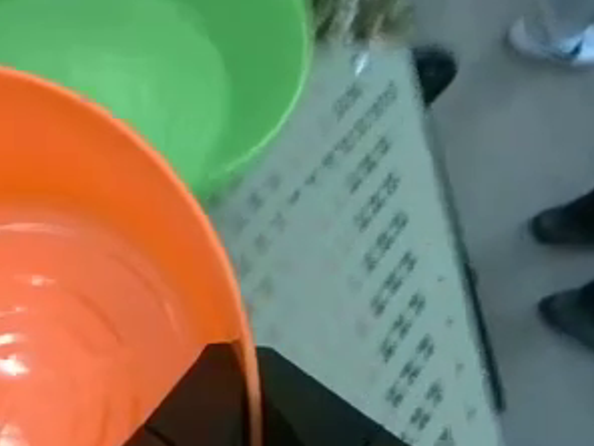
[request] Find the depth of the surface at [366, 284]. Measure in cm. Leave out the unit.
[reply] 23.6
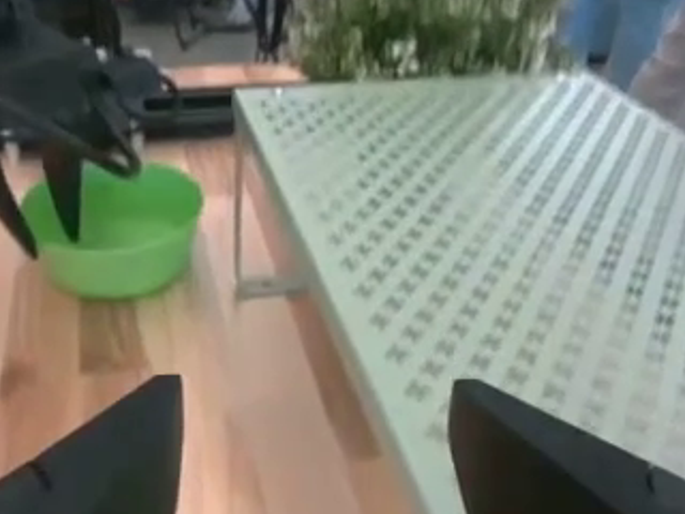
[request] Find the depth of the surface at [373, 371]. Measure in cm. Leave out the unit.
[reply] 21.0
